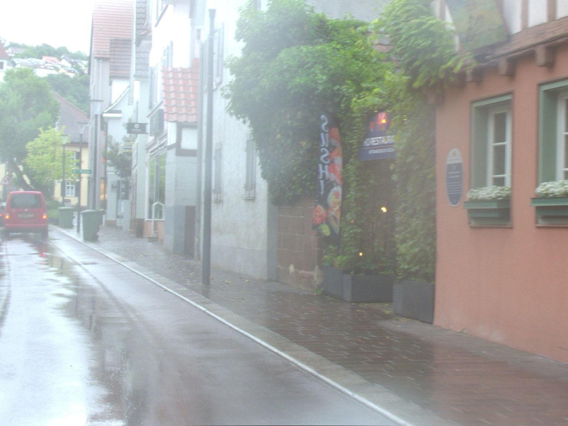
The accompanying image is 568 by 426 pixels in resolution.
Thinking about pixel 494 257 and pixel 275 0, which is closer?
pixel 494 257

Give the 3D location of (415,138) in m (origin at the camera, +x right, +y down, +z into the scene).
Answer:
(1.56, -0.88, 14.42)

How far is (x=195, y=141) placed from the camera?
33036 millimetres

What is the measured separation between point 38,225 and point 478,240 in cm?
3670

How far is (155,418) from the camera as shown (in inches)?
324

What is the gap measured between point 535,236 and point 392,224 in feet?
22.7

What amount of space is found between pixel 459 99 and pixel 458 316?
2.39m

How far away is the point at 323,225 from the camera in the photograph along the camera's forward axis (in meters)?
17.9

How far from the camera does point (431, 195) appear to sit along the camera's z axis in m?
14.2

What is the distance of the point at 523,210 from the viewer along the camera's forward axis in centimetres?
1180

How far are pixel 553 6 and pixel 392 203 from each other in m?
7.80

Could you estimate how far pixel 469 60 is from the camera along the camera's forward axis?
1276cm

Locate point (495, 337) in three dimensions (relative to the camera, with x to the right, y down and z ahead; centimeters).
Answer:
(216, 126, 1241)

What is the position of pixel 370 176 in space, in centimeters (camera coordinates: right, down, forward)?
(120, -50, 1686)

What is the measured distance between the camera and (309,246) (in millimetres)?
19208

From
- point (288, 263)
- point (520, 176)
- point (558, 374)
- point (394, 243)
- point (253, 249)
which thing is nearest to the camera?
point (558, 374)

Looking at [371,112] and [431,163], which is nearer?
[431,163]

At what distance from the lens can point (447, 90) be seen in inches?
532

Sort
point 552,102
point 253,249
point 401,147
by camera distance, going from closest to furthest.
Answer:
1. point 552,102
2. point 401,147
3. point 253,249

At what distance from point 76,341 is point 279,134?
7.65m

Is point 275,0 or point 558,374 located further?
point 275,0

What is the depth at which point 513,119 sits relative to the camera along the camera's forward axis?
42.6 feet

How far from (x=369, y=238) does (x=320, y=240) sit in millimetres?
1840
